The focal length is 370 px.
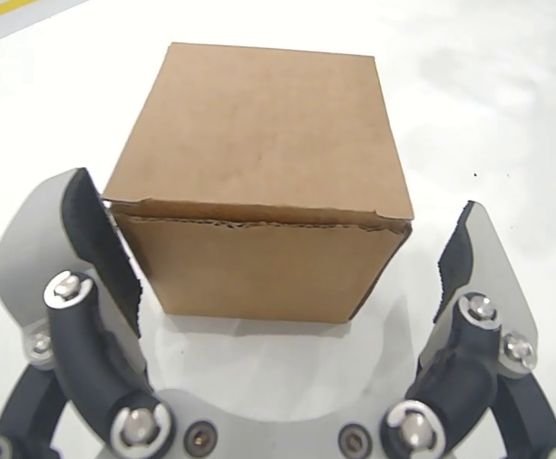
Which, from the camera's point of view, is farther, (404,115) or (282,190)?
(404,115)

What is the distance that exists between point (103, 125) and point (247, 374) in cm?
17.5

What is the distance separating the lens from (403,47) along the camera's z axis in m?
0.28

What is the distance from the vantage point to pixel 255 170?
0.10 m

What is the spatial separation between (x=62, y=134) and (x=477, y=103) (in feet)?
0.93

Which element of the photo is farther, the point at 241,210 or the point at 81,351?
the point at 241,210

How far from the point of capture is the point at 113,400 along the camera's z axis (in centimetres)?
6.9

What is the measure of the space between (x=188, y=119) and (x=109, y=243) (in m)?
0.04

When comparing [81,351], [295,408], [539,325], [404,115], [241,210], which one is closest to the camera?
[81,351]

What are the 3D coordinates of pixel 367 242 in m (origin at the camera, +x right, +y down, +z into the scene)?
(0.026, 0.004, 0.106)

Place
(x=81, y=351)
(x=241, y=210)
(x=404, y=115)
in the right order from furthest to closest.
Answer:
(x=404, y=115)
(x=241, y=210)
(x=81, y=351)

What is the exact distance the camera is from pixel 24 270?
0.09 meters

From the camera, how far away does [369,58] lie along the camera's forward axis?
0.435ft

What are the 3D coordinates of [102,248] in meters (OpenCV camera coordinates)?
(-0.049, 0.005, 0.101)

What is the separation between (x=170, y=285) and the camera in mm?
137

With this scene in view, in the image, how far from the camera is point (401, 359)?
0.16m

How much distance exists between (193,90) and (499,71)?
0.27 m

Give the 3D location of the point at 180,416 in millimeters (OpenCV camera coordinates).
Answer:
(-17, 32, 65)

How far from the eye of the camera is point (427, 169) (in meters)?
0.22

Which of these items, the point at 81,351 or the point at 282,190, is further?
the point at 282,190

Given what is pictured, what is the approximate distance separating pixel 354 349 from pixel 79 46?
11.24 inches

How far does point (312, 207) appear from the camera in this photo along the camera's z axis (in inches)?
3.81

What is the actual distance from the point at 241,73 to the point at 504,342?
0.11m
